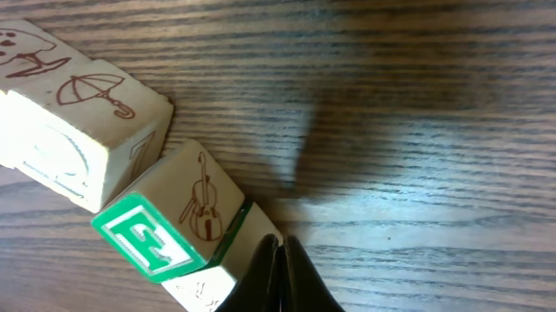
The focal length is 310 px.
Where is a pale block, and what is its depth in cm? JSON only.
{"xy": [90, 119], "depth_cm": 8.1}
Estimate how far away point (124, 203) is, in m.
0.085
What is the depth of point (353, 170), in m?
0.095
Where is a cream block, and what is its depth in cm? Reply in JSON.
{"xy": [22, 56], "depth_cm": 9.0}
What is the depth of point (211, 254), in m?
0.089
